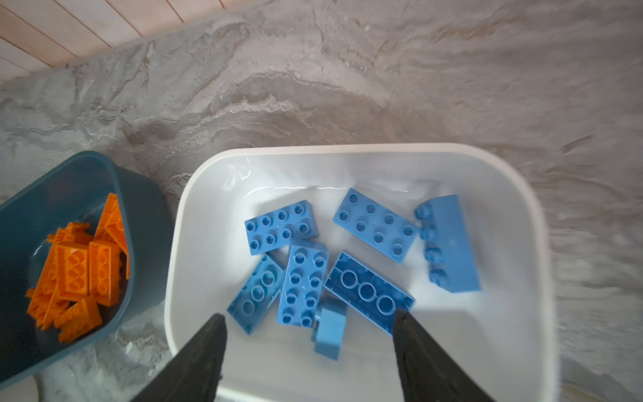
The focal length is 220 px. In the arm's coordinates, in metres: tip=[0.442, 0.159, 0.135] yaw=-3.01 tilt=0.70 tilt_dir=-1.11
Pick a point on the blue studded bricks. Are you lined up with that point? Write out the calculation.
Blue studded bricks: pixel (374, 224)
Going straight down, the gripper lands at: (334, 284)
Gap right in the image ~ 0.034 m
Gap up in the image ~ 0.045 m
Image right, in the arm's axes = (cos(yaw), sin(yaw)) = (cos(-3.01), sin(-3.01)) = (-0.991, -0.131)
Image up, in the arm's axes = (-sin(yaw), cos(yaw)) = (0.131, -0.991)
Move = gap right * image right + gap up * image up = 0.034 * (-0.991, -0.131) + 0.045 * (0.131, -0.991) = (-0.028, -0.049) m
New position = tip + move = (0.442, 0.159) + (-0.028, -0.049) = (0.414, 0.110) m
Length of the move = sqrt((-0.028)**2 + (-0.049)**2) = 0.056 m
Lined up (within 0.02 m)? 0.056 >= 0.02, so no
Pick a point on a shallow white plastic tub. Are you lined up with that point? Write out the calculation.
Shallow white plastic tub: pixel (504, 347)
Going straight down, the gripper lands at: (334, 284)
Gap right in the image ~ 0.108 m
Gap up in the image ~ -0.028 m
Image right, in the arm's axes = (cos(yaw), sin(yaw)) = (cos(-3.01), sin(-3.01)) = (-0.991, -0.131)
Image up, in the arm's axes = (-sin(yaw), cos(yaw)) = (0.131, -0.991)
Move = gap right * image right + gap up * image up = 0.108 * (-0.991, -0.131) + (-0.028) * (0.131, -0.991) = (-0.111, 0.014) m
New position = tip + move = (0.442, 0.159) + (-0.111, 0.014) = (0.331, 0.173) m
Length of the move = sqrt((-0.111)**2 + 0.014**2) = 0.112 m
Lined up (within 0.02 m)? 0.112 >= 0.02, so no
